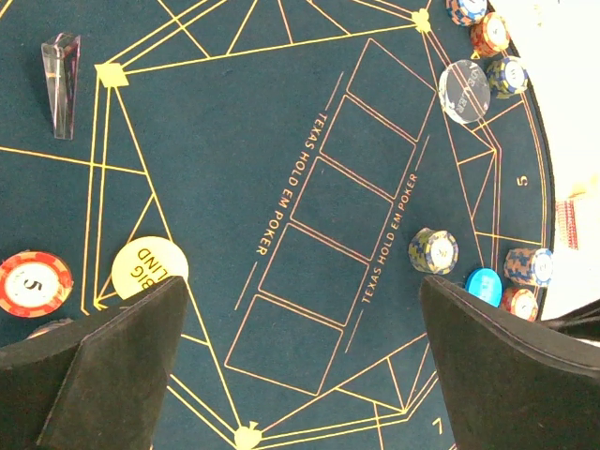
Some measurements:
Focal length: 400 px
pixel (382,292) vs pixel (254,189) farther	pixel (382,292)
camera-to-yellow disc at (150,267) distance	0.282 metres
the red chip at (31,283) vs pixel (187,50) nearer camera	the red chip at (31,283)
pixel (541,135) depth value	0.467 metres
